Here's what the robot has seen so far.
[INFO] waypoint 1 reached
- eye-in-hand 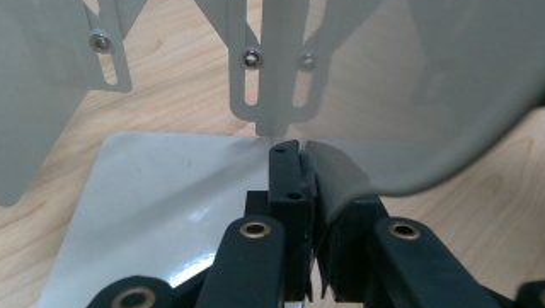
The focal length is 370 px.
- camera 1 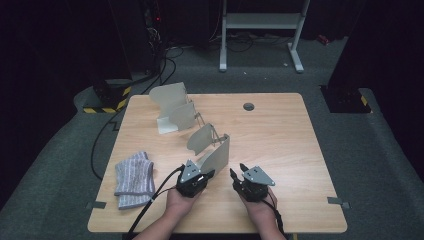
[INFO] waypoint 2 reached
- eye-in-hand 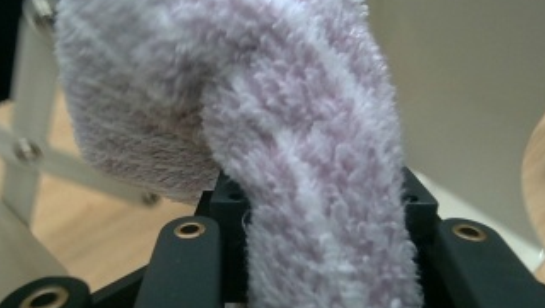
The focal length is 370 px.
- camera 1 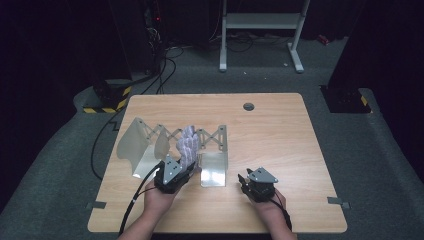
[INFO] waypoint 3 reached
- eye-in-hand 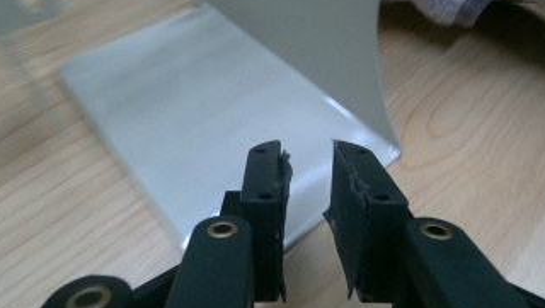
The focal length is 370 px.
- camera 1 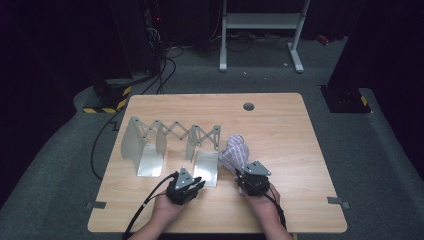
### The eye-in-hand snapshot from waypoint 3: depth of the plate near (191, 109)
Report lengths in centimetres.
15.8 cm

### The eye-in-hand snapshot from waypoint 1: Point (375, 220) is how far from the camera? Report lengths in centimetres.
7.7 cm

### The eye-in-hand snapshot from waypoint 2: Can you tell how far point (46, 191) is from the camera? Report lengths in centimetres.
27.8 cm

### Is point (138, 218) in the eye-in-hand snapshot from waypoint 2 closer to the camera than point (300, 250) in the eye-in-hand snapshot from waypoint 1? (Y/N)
N

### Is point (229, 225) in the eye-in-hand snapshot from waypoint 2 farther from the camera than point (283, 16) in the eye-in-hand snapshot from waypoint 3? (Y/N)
N

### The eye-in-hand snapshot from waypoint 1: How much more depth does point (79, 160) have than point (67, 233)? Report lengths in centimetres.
2.9 cm

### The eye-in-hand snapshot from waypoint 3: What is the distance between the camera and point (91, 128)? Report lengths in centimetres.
15.2 cm

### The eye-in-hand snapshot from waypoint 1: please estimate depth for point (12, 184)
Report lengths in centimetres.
15.3 cm

